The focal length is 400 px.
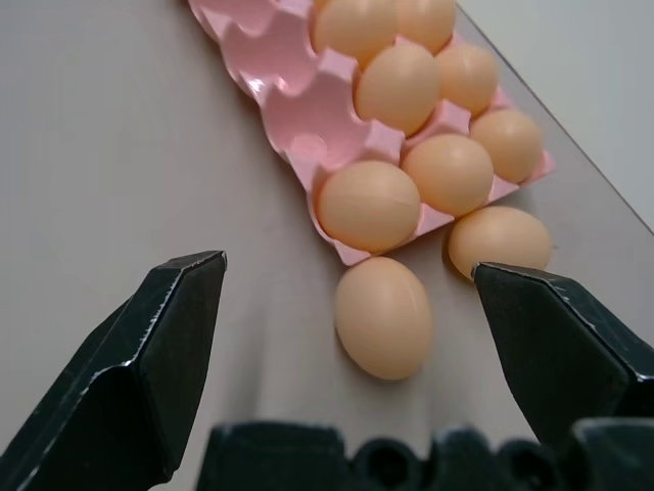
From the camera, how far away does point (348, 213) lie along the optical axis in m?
0.16

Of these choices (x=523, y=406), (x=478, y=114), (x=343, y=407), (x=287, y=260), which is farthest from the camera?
(x=478, y=114)

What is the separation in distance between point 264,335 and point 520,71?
26.0 centimetres

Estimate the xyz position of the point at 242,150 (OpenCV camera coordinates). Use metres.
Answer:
(-0.039, -0.046, 0.200)

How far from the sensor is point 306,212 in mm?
192

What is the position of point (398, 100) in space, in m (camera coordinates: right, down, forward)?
(0.035, -0.066, 0.185)

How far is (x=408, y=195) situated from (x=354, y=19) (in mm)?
101

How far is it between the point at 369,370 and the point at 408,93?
12.3 cm

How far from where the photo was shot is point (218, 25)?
0.19 metres

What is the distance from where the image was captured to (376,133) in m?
0.18

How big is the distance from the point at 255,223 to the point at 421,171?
0.251ft

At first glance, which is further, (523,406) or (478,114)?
(478,114)

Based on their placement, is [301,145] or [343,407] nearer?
[343,407]

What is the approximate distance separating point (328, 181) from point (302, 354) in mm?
70

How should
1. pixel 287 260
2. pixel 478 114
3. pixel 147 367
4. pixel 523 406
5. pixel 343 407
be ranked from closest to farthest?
pixel 147 367 < pixel 523 406 < pixel 343 407 < pixel 287 260 < pixel 478 114

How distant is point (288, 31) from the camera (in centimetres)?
20.7

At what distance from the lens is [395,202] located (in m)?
0.15

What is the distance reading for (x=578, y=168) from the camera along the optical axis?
248 millimetres

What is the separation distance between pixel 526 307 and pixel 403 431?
0.09m

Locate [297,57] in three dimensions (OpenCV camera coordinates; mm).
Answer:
(-12, -96, 208)

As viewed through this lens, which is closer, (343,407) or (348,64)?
(343,407)

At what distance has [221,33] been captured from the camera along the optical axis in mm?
187

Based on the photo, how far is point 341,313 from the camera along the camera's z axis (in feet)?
0.51
